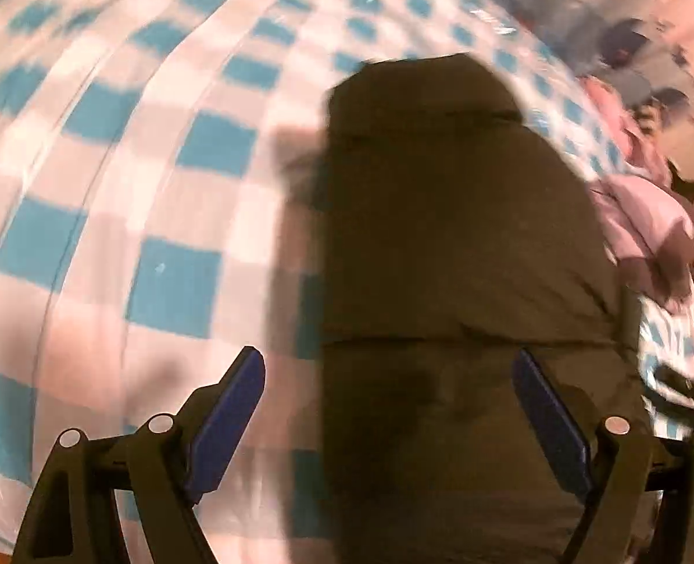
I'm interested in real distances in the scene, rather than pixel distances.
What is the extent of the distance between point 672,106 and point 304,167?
166.4 centimetres

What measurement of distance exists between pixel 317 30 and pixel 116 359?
1.490 ft

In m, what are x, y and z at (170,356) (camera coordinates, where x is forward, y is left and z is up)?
(0.190, 0.104, -0.045)

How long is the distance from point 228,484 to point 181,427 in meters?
0.132

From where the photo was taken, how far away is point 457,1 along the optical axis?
58.6cm

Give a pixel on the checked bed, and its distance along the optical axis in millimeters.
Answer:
(99, 156), 201 millimeters

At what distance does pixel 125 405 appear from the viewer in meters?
0.167

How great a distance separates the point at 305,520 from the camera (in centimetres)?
18.4

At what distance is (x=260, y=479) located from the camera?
18.5 cm

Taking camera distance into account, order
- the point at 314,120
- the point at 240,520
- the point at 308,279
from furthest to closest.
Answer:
the point at 314,120
the point at 308,279
the point at 240,520

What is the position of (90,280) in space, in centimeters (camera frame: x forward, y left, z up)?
(17.9, 15.9, -0.3)

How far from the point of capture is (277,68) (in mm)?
319

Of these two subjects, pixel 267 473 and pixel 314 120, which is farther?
pixel 314 120

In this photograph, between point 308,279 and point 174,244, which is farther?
point 308,279

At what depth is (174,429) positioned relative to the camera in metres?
0.075

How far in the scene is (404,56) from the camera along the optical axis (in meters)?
0.483

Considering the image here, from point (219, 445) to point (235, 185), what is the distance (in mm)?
207

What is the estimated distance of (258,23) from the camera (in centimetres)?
34.2

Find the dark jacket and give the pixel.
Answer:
(459,237)
